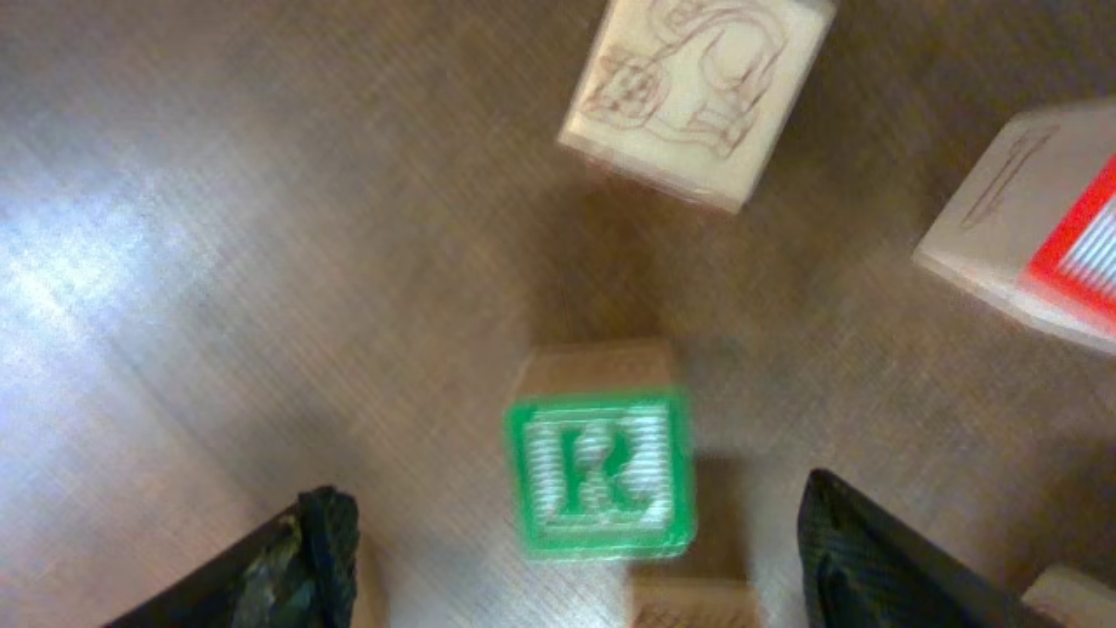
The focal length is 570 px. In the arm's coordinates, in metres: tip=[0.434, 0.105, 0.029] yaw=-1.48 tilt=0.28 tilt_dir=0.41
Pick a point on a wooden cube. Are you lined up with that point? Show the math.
Wooden cube: pixel (700, 61)
Where the gripper would land: (554, 507)
Gap right in the image ≈ 0.021 m
Gap up in the image ≈ 0.072 m
Image right, in the arm's axes = (cos(yaw), sin(yaw)) = (cos(-1.48), sin(-1.48)) = (0.091, -0.996)
Image up, in the arm's axes = (-sin(yaw), cos(yaw)) = (0.996, 0.091)
Move = gap right * image right + gap up * image up = 0.021 * (0.091, -0.996) + 0.072 * (0.996, 0.091) = (0.074, -0.014) m
New position = tip + move = (0.434, 0.105) + (0.074, -0.014) = (0.508, 0.091) m
Length of the move = sqrt(0.074^2 + (-0.014)^2) = 0.075 m
Lined up (within 0.02 m)? 0.075 >= 0.02, so no
